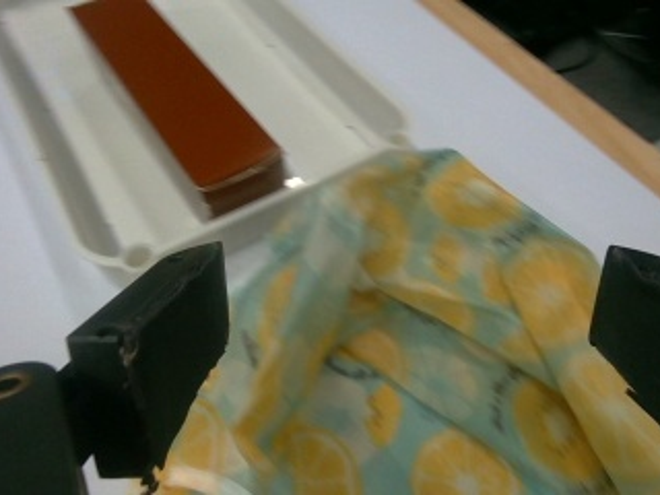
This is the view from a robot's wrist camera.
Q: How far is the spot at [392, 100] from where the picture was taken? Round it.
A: 11 in
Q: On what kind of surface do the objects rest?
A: A white tabletop
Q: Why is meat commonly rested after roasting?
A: Resting allows the juices to redistribute, so that the meat remains moist when it is carved.
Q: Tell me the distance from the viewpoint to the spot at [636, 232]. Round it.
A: 12 in
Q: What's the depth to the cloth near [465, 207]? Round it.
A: 9 in
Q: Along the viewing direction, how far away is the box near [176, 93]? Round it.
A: 10 in
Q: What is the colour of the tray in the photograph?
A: The tray is white.
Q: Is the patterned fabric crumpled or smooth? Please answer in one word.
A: Crumpled
